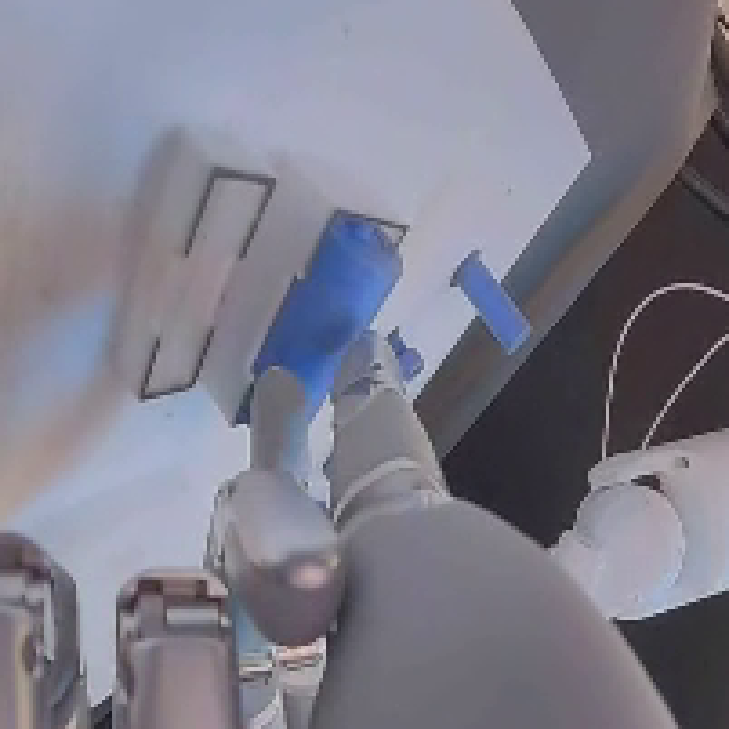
1. The surface at <320, 1>: more than 0.2 metres from the lens or not?
no
2. Can you tell if the surface at <172, 339> is closer to the camera than the surface at <63, 266>?
no
3. How far is the surface at <723, 139> from where the picture was taken?
Roughly 0.630 metres from the viewpoint.
4. Is the surface at <41, 157> at less than 0.03 metres from the camera?
no
5. Is the distance from the camera to the surface at <121, 466> smaller than the distance from the camera to the surface at <175, 212>?
no
6. Please give distance of the surface at <175, 212> from the surface at <41, 157>.
approx 0.030 metres
7. Now find how far the surface at <63, 266> is from the surface at <121, 466>.
That's roughly 0.075 metres.
8. Distance, the surface at <172, 339> to the surface at <320, 1>?
~0.072 metres
